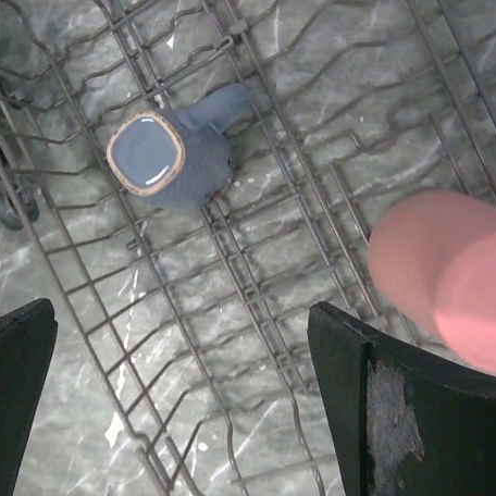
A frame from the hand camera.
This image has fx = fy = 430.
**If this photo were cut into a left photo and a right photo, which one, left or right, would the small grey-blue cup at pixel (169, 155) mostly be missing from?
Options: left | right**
right

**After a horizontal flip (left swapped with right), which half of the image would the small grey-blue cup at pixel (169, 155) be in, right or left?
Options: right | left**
right

